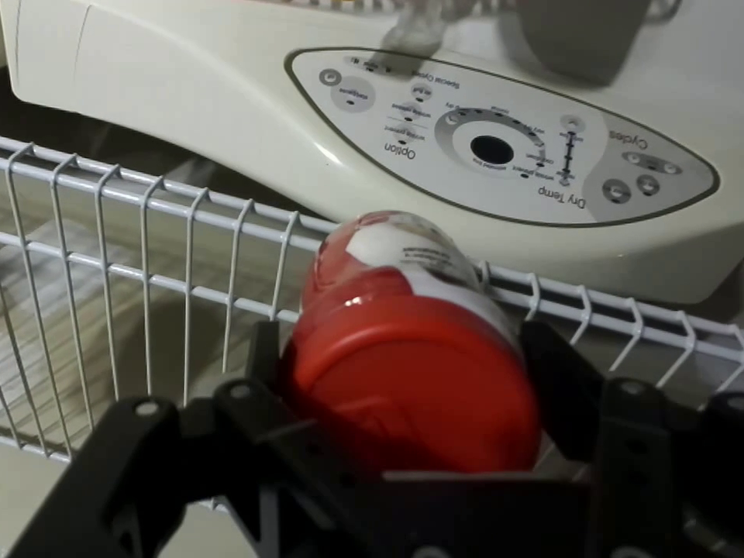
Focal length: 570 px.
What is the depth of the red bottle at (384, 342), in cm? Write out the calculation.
Real size ≈ 5.4 cm
Endpoints: (289, 342), (516, 342)
Size in pixels = 516 − 289 = 227 px
Depth = focal length × real size / size in pixels = 570 × 5.4 / 227 = 13.6 cm
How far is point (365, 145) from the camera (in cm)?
43.9
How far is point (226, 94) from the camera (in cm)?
47.0
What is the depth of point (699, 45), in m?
0.458
